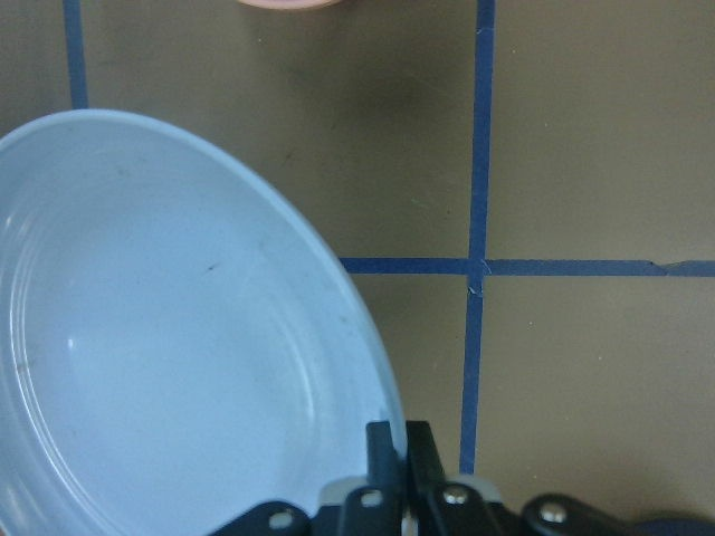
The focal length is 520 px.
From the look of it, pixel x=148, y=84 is 30.5 centimeters from the camera.
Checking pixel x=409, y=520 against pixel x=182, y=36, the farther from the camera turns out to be pixel x=182, y=36.
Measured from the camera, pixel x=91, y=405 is 21.1 centimeters away.
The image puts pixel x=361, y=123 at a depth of 30.4 centimeters.
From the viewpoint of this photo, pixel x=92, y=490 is 21.5 centimeters away.
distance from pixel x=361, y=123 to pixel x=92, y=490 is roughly 22.8 centimeters
